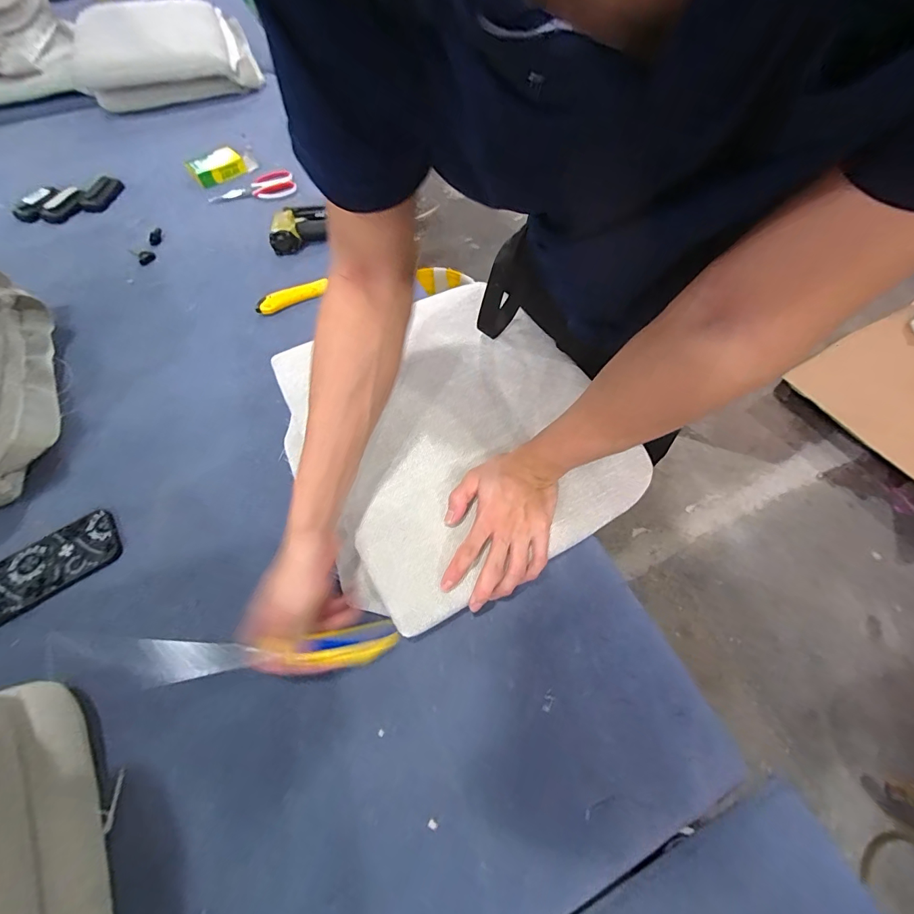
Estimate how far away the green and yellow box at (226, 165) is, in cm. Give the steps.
Endpoints: (193, 178), (248, 154)
Real size: about 14.2 cm
Size in the image = sqrt((248 - 193)^2 + (178 - 154)^2) = 60 px
Focal length: about 410 px
Depth = focal length * real size / size in the image = 410 * 14.2 / 60 = 97.0 cm
